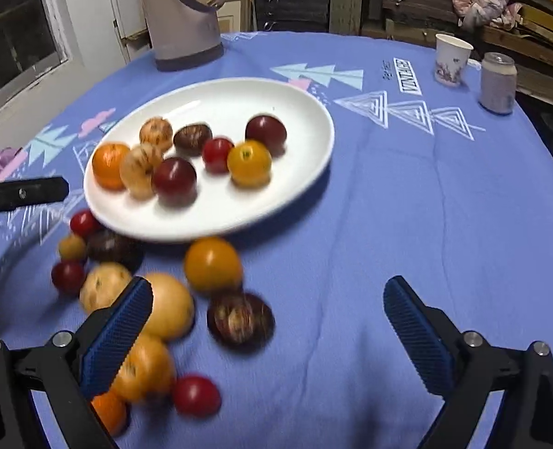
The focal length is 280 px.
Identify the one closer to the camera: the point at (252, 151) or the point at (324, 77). point at (252, 151)
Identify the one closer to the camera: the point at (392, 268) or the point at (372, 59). point at (392, 268)
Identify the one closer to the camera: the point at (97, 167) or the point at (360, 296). point at (360, 296)
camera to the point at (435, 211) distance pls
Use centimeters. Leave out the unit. 22.4
